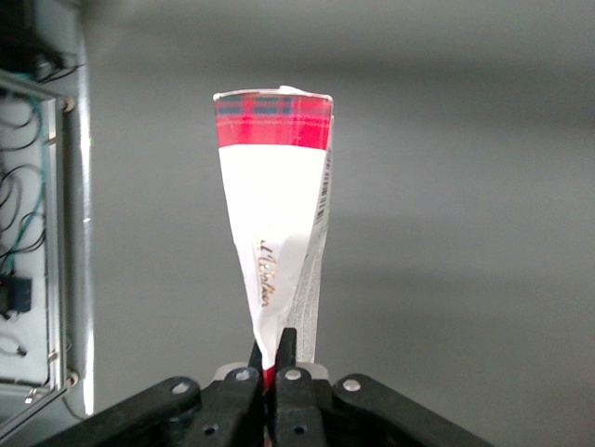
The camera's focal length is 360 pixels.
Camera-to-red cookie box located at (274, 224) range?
12.8 centimeters
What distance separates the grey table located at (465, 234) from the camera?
58.5 centimeters
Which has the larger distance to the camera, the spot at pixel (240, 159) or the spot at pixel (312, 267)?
The spot at pixel (312, 267)
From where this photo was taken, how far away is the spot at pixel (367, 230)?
60.2 centimeters
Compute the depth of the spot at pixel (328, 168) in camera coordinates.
14.2 centimeters
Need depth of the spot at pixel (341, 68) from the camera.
58.1 centimeters
